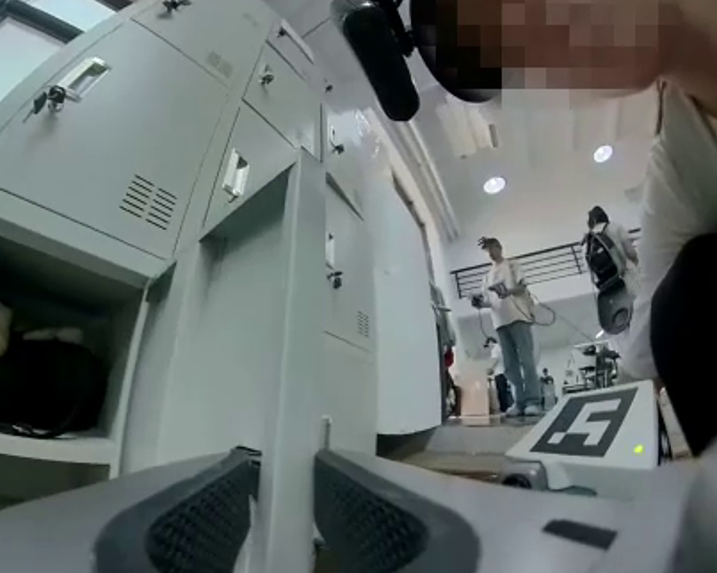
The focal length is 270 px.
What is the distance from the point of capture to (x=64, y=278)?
0.212 metres

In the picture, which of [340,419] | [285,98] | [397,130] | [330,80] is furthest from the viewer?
[397,130]

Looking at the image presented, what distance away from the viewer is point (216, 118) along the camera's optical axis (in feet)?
1.345

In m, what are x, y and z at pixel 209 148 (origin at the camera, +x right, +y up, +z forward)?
(-0.231, 0.238, 0.379)

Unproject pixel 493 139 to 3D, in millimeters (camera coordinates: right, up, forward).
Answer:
(2347, 2458, 4339)

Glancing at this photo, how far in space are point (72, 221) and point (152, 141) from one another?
0.174 metres

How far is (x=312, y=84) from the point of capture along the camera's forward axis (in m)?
0.880

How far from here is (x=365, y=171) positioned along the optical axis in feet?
3.628

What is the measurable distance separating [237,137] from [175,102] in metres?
0.133

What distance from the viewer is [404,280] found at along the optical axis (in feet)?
3.412

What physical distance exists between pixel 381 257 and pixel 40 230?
88.2cm

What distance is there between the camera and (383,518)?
0.063 meters

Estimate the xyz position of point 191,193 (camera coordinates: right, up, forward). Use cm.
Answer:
(-23.0, 14.3, 32.9)

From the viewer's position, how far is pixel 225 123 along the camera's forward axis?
0.427 meters

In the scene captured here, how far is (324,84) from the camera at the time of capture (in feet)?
3.269

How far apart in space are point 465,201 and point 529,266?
5.689 ft

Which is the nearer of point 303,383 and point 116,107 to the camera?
point 303,383

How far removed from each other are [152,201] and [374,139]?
4.923ft

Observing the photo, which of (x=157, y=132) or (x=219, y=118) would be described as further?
(x=219, y=118)

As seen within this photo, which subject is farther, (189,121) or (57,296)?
(189,121)

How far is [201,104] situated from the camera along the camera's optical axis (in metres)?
0.385

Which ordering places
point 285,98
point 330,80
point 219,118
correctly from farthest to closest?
point 330,80 → point 285,98 → point 219,118

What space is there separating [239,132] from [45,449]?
587 mm
